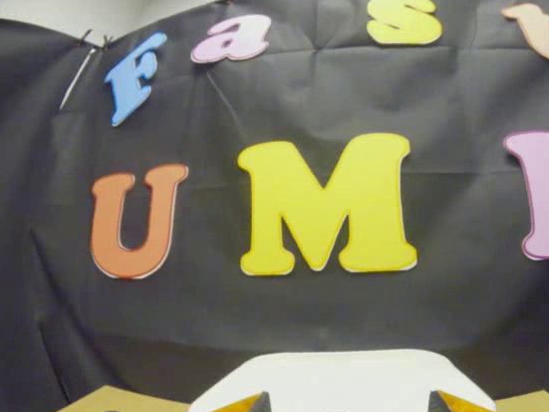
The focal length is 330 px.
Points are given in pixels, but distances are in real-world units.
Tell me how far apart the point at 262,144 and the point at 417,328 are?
0.536m

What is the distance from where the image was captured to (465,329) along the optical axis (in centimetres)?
48.1

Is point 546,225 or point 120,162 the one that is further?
point 120,162

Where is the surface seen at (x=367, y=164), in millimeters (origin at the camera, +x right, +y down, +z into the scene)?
(180, -97, 615)

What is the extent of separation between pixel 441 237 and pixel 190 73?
31.35 inches

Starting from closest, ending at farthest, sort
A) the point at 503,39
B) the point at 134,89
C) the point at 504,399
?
1. the point at 504,399
2. the point at 503,39
3. the point at 134,89

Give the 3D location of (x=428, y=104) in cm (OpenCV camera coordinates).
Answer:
(31.3, -26.7, 61.2)

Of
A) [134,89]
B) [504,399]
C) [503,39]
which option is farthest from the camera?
[134,89]

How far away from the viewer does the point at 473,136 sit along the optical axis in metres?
0.560

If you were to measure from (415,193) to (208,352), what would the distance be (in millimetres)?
578

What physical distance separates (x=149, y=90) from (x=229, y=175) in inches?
17.56

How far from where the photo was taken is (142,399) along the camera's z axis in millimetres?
638

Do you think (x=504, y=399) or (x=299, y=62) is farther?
(x=299, y=62)

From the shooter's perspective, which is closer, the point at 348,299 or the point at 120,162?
the point at 348,299

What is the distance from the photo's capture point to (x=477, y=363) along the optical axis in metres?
0.462

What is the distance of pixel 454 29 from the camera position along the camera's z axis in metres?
0.626

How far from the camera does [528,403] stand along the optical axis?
39.2 cm

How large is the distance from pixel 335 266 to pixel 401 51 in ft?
1.971

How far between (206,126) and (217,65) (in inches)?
8.38

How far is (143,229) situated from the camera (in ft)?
2.438

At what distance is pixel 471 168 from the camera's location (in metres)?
0.546

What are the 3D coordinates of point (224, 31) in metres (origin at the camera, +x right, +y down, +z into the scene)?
(-0.190, -0.600, 0.833)

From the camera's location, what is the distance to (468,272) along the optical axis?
1.646ft
